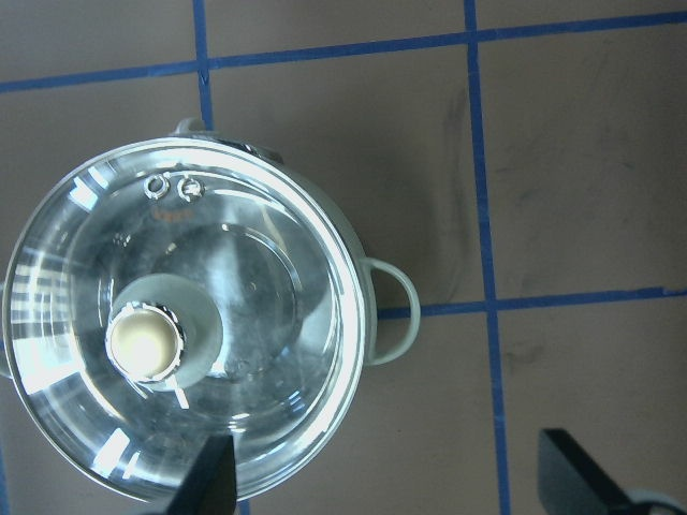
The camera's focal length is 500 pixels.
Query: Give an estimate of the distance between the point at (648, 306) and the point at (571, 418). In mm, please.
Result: 124 millimeters.
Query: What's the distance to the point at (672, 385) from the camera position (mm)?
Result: 449 millimeters.
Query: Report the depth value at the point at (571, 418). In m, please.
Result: 0.455 meters.
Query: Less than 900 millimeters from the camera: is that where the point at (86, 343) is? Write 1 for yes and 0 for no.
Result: 1
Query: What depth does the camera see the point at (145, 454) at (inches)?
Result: 13.8 inches.
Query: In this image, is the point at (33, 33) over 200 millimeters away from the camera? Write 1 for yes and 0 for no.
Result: 1
